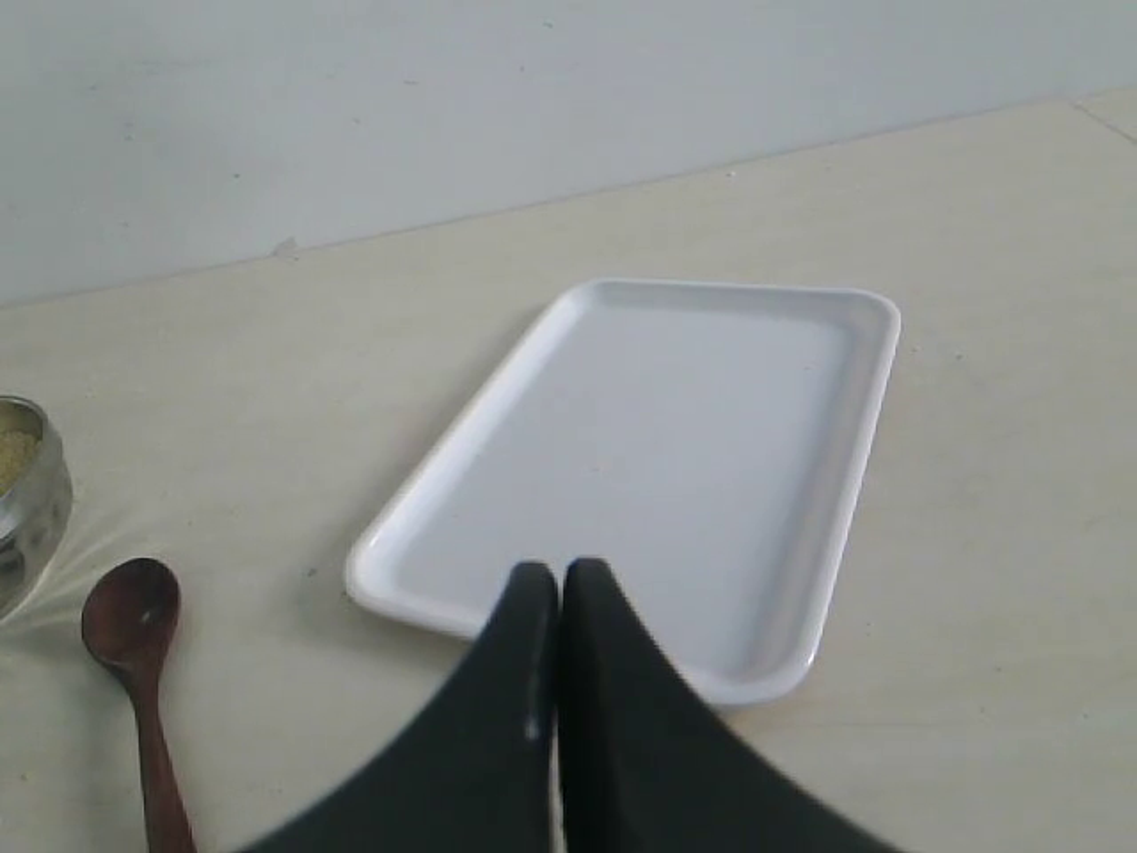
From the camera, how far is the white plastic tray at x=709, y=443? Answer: 0.410 m
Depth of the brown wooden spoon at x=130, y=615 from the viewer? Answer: 0.377 m
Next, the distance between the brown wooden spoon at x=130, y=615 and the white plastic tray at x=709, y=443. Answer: 0.265 m
